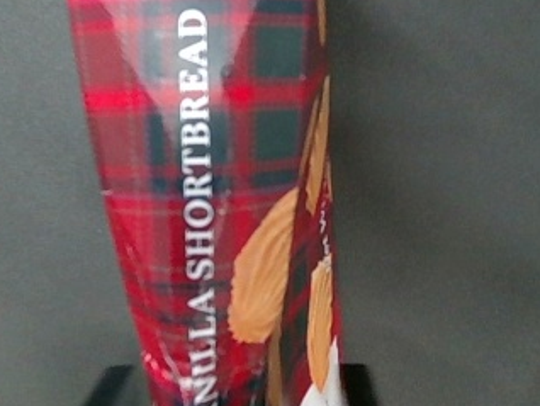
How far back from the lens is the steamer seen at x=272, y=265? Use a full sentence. I can't find the steamer in this picture.
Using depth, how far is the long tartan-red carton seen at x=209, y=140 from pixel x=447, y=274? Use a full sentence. Between the long tartan-red carton seen at x=209, y=140 and pixel x=447, y=274, the distance is 14.1 centimeters.
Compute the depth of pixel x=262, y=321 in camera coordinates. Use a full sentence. In this image, the depth of pixel x=262, y=321 is roughly 10.7 centimeters.
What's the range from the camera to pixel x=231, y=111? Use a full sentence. The estimated depth of pixel x=231, y=111 from the camera is 9.6 centimeters.
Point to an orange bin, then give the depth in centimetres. I can't answer that: there isn't an orange bin in the photo.
